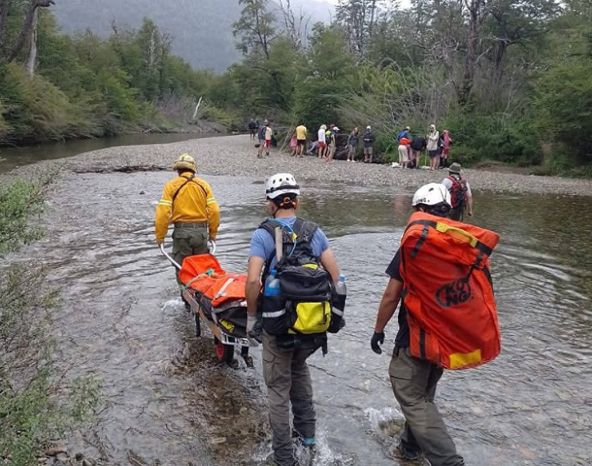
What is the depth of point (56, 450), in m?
4.066
